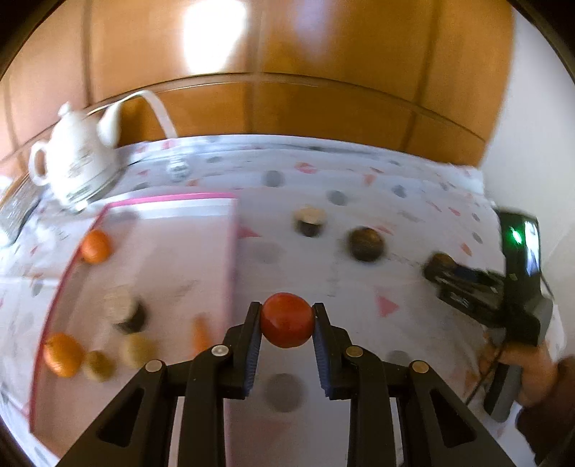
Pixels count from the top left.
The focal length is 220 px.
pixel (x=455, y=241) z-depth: 29 cm
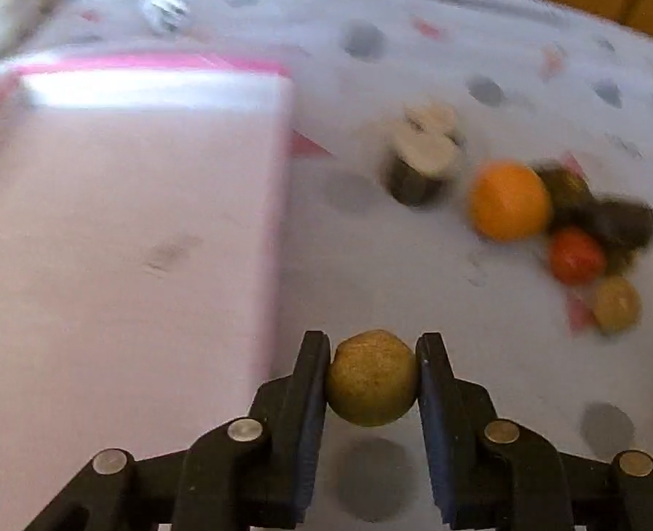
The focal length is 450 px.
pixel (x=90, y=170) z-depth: 21 cm
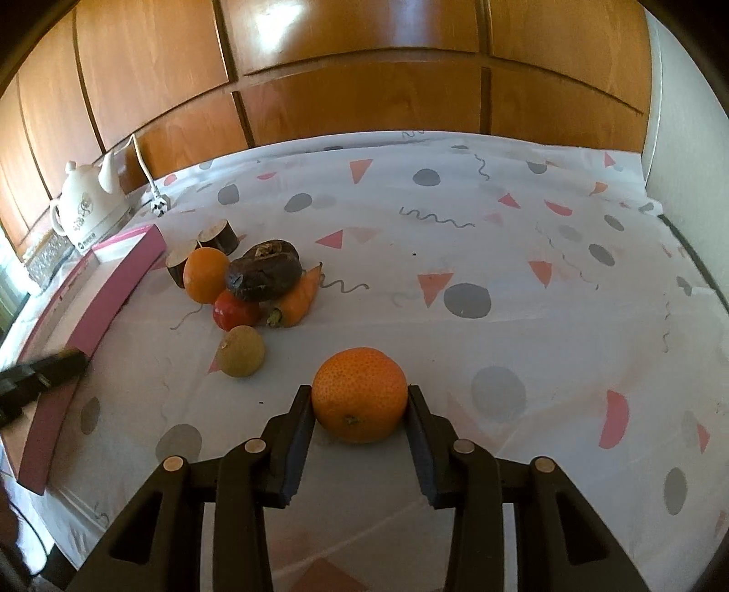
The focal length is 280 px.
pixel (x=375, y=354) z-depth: 11 cm
